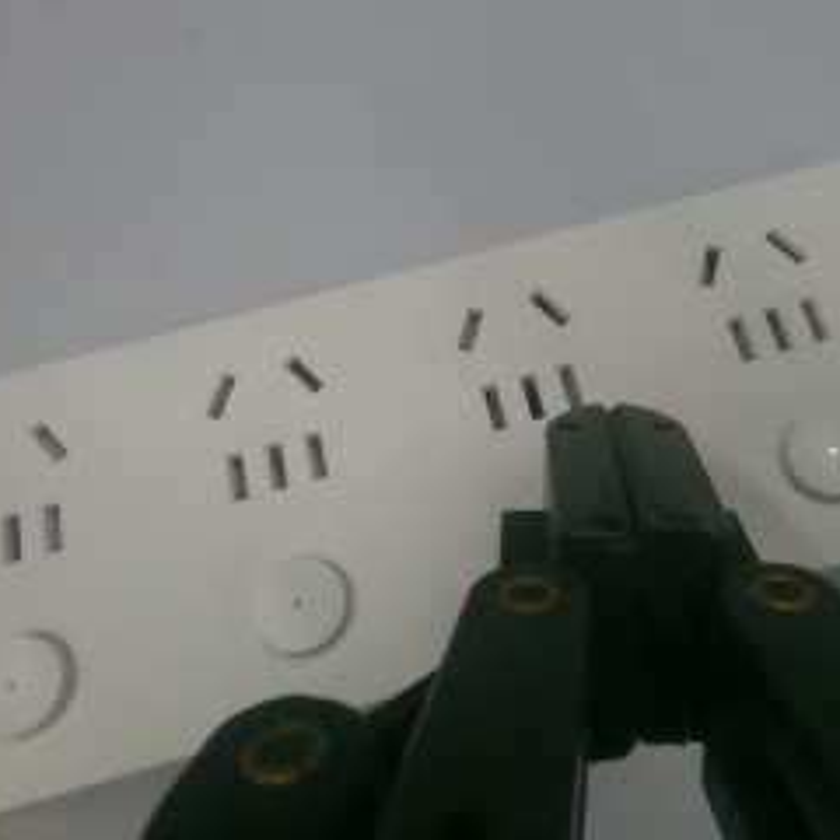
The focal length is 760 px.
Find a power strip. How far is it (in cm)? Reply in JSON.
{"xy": [148, 533], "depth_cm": 11.6}
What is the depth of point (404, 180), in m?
0.169
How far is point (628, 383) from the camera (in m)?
0.121
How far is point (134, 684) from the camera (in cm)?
10.9
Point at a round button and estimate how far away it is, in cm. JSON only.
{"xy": [302, 596], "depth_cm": 11.1}
